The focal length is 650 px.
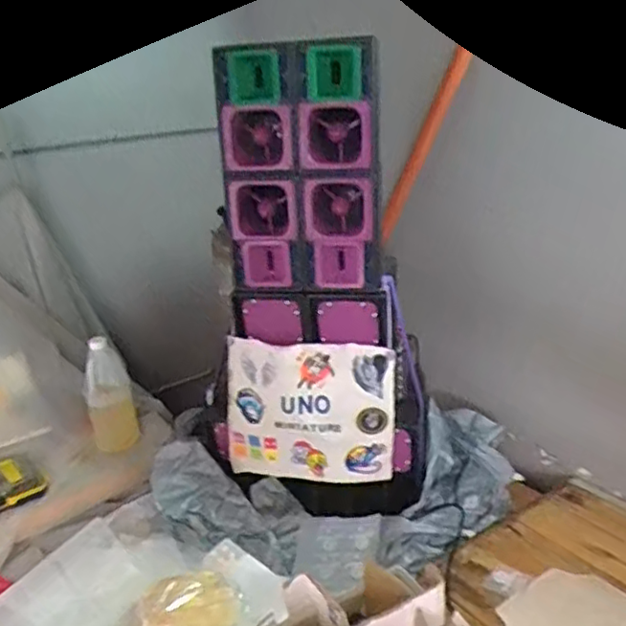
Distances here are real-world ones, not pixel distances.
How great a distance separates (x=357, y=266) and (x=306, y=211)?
117mm

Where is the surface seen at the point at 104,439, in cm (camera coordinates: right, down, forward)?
(-40.4, 24.6, 125.9)

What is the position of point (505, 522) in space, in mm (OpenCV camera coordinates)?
(319, 346, 1073)

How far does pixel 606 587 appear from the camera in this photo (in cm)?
91.7

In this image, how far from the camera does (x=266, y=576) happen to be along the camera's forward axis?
1.08m

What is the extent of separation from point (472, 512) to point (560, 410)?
0.41 metres

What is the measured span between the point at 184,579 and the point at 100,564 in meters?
0.15

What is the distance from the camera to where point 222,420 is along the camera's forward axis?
1207mm

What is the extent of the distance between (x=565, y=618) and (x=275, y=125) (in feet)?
2.66

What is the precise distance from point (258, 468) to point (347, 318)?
32.9 cm

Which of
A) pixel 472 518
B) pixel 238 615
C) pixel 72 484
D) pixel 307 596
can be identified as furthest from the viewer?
pixel 72 484

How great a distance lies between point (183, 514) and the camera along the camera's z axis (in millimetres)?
1145

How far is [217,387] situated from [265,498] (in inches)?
8.68

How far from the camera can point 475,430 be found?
1.27 meters

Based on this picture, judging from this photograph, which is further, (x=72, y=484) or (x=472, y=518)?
(x=72, y=484)

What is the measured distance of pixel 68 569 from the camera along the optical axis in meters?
1.06

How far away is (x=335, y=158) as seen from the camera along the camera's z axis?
1003 millimetres

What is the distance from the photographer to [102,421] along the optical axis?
124.7 cm

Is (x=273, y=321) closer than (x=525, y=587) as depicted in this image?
No

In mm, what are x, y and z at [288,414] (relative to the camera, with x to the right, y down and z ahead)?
(-41, 171, 1086)

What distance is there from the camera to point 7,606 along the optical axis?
3.293 feet

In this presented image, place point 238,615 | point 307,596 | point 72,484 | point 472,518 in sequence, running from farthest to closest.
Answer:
point 72,484 → point 472,518 → point 238,615 → point 307,596

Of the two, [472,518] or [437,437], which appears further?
[437,437]
